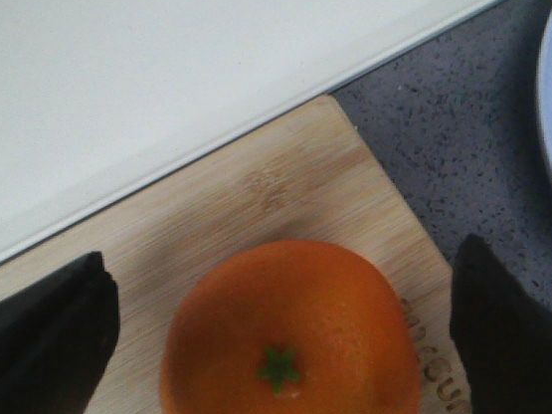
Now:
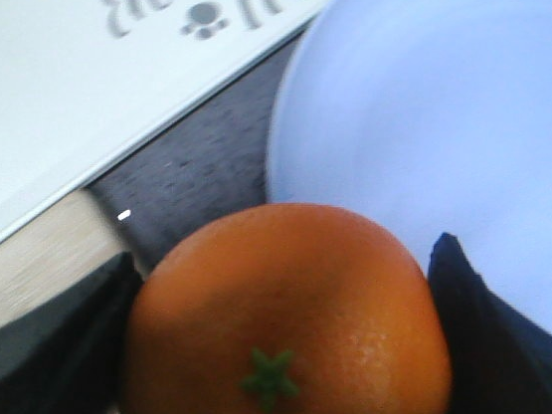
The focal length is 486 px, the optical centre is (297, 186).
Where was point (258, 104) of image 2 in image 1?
[488, 46]
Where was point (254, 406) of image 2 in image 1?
moved
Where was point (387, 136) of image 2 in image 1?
out of view
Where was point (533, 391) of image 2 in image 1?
on the gripper
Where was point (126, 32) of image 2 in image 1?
out of view
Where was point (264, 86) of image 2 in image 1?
[494, 29]
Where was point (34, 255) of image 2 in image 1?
[286, 146]
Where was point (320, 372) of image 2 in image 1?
moved
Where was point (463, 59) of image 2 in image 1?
out of view
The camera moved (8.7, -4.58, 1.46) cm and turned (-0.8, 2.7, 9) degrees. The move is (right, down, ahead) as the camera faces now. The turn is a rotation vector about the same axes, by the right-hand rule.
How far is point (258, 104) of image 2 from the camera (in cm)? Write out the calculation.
Same point in image 1: (488, 46)
Lens distortion: small
With the camera's turn undone = (488, 46) rotated by (0.8, -2.7, -9) degrees = (439, 15)
Shift in x = 439 - 258 = 181 px
Pixels from centre = 439 - 297 = 142 px
Depth = (focal length * move right - pixels from centre * move ahead) / shift = (486 * 8.7 - 142 * 1.46) / 181 = (4228.2 - 207.32) / 181 = 4020.88 / 181 = 22.2 cm
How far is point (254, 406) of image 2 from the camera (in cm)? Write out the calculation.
Same point in image 1: it moved, so can't triangulate
Depth by eye ~ 7.8 cm
